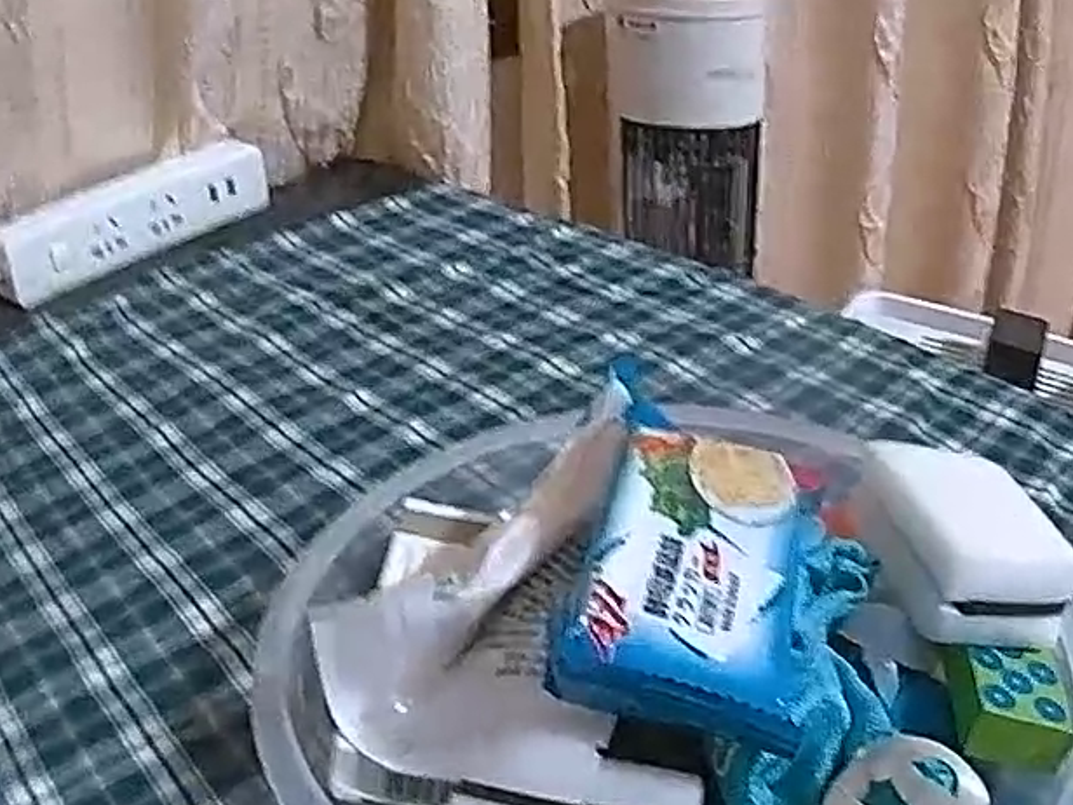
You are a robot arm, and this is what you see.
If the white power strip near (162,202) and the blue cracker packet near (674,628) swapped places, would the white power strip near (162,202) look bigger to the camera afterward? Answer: yes
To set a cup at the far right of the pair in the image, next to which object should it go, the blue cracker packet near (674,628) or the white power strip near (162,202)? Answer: the blue cracker packet
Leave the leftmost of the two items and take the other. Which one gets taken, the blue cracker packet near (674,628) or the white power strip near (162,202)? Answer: the blue cracker packet
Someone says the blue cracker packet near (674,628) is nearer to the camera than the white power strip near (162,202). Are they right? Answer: yes
